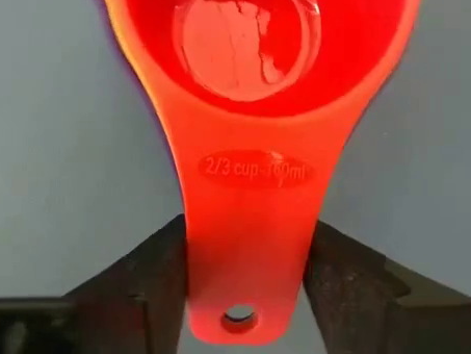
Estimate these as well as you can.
### Given the gripper's current pointing direction, how far ahead of the fingertips is the orange measuring cup? [centimetres] Digits only.
1.3

### In the image from the wrist camera, what shift lines the gripper up on the orange measuring cup? [centimetres] Digits only. Count right and up as positive.
[0.5, 5.3]

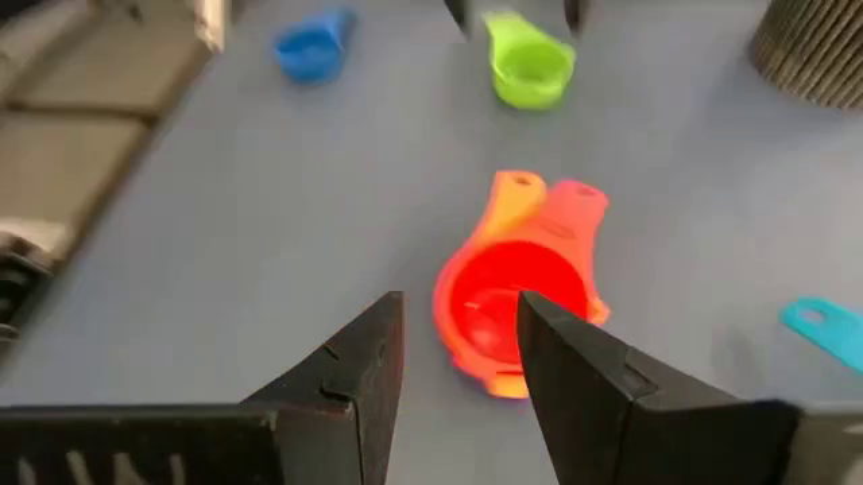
### Given the gripper's current pointing direction, how far ahead of the fingertips is the light blue handle at column 825, row 322? [centimetres] Digits only.
10.0

### In the image from the wrist camera, what shift lines the gripper up on the light blue handle at column 825, row 322? [centimetres] Digits only. Positive means right and up.
[19.1, -6.2]

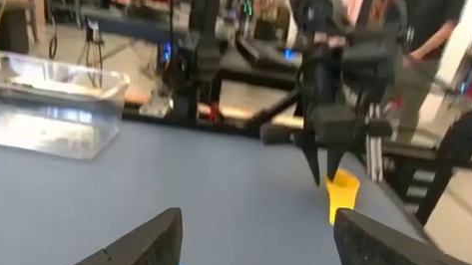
### Given the gripper's current pointing direction, how far ahead of the fingertips is the yellow cup? [centimetres] Digits only.
35.1

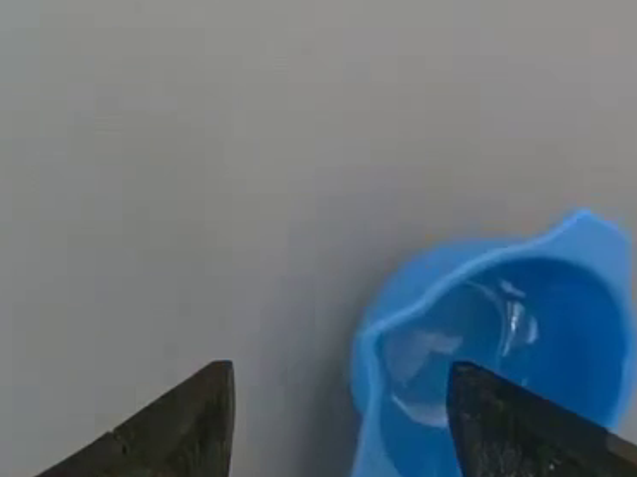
### Given the gripper's current pointing direction, how far ahead of the fingertips is the top light blue cup? [centimetres] Digits only.
3.7

